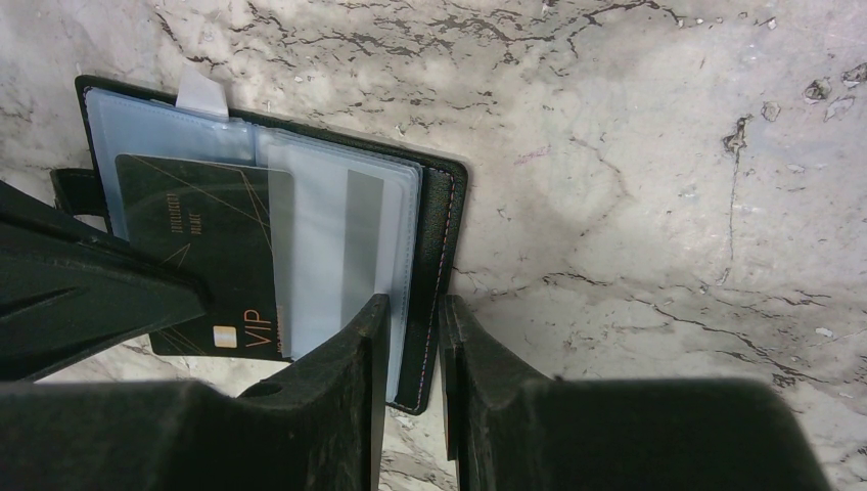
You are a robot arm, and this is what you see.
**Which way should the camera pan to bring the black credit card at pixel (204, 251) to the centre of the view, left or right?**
Left.

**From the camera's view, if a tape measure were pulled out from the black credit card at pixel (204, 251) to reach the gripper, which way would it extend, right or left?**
Right.

